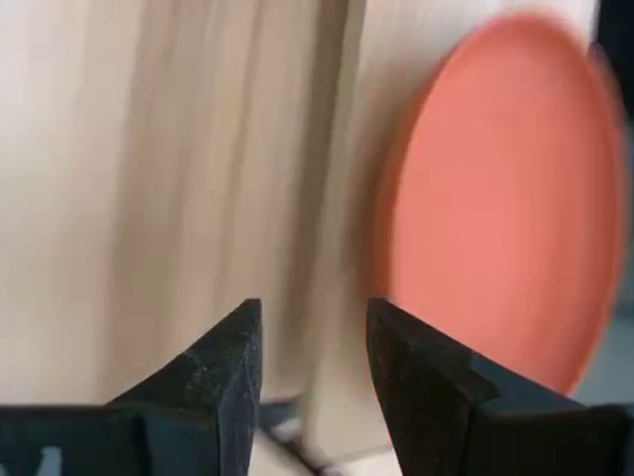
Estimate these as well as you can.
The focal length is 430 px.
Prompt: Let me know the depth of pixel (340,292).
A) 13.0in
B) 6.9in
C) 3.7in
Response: B

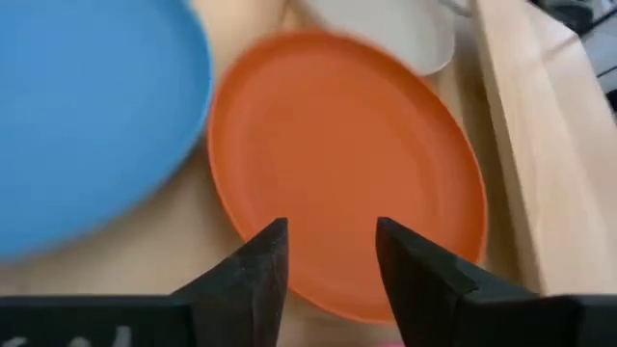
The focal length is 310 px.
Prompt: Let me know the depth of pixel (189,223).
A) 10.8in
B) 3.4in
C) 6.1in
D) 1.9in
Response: C

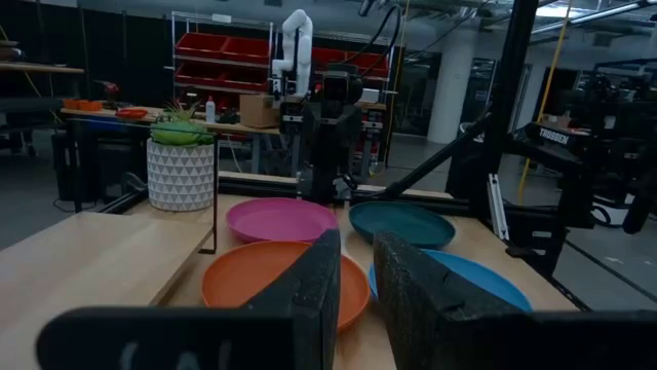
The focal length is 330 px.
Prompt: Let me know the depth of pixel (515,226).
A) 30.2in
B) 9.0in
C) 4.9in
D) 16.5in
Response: A

